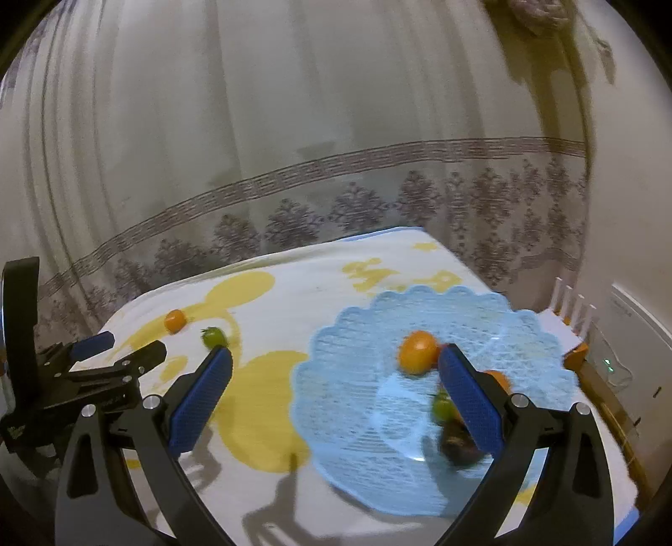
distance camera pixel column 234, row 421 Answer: Approximately 22.3 centimetres.
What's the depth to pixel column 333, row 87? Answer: Close to 46.1 centimetres.
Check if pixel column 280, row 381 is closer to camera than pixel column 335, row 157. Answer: yes
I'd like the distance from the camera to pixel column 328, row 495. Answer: About 14.4 centimetres from the camera.
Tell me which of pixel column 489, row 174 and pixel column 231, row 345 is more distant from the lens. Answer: Pixel column 489, row 174.
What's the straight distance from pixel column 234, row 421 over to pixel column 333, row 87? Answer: Roughly 62.2 centimetres in a straight line.
